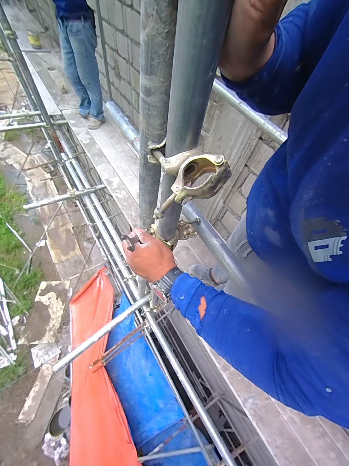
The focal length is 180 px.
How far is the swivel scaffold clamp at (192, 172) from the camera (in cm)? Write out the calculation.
Edges: (149, 161), (227, 162)
True span ≈ 11.7 cm
Span in pixels = sqrt((227 - 149)^2 + (162 - 161)^2) = 78 px
Distance from the camera = focal length * true span / span in pixels = 180 * 11.7 / 78 = 27.0 cm
